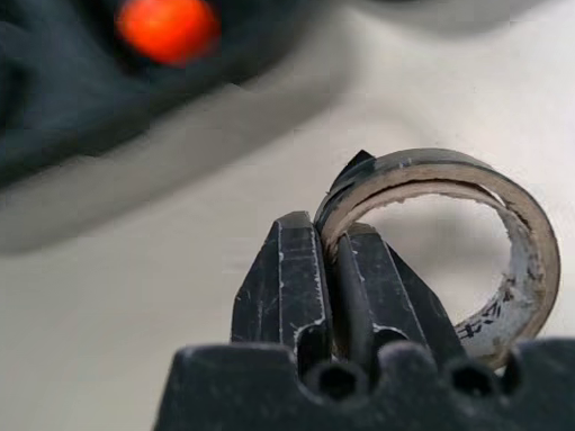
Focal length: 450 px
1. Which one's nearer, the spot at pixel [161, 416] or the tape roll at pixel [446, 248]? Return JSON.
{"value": "spot at pixel [161, 416]"}
